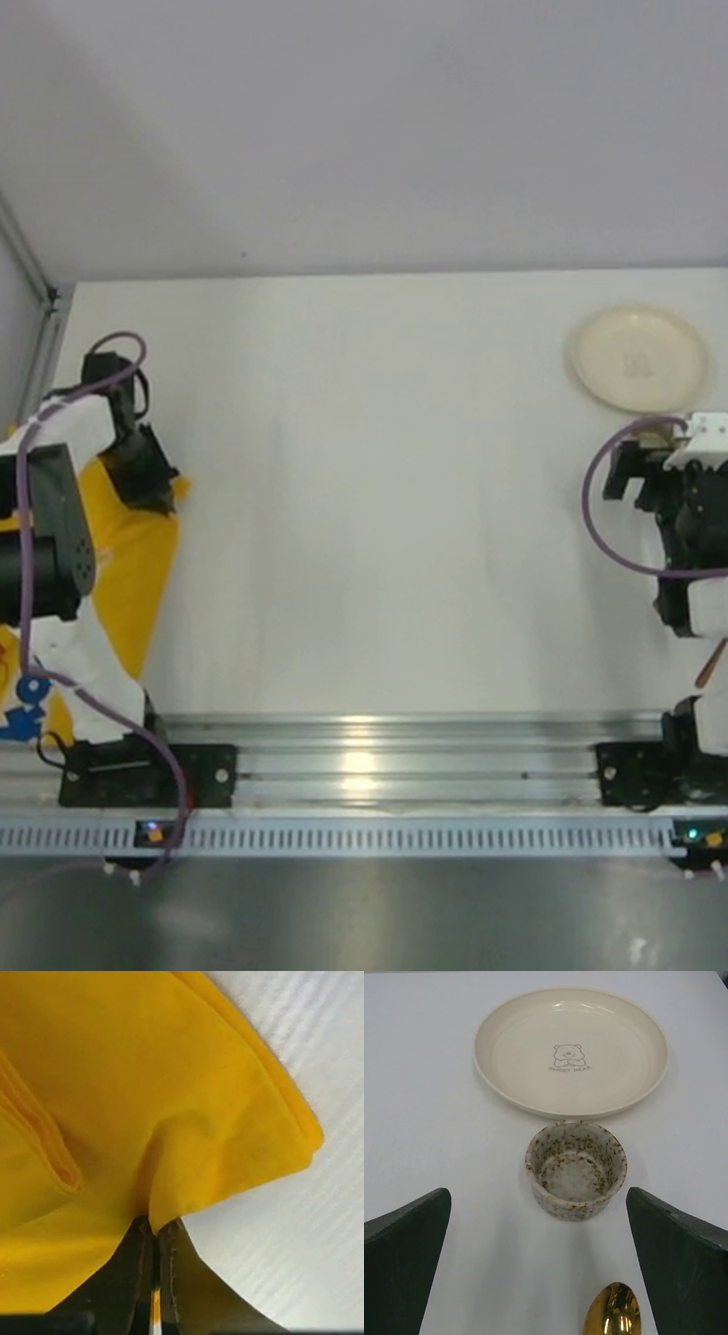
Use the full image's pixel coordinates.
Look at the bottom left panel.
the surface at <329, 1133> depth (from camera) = 13.0 cm
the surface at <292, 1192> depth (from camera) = 14.1 cm
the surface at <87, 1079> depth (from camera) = 11.4 cm
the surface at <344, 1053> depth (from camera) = 11.5 cm
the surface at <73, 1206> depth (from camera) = 13.5 cm
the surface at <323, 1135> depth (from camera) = 12.8 cm
